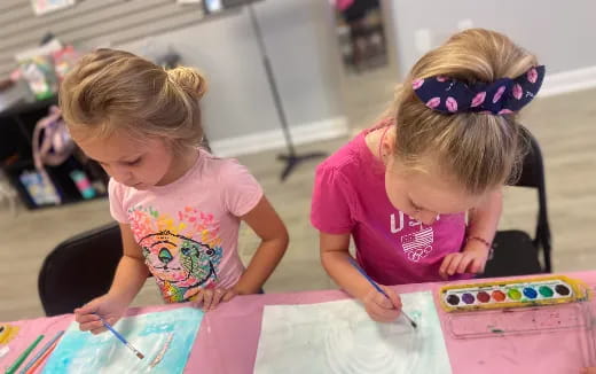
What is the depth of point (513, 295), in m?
0.692
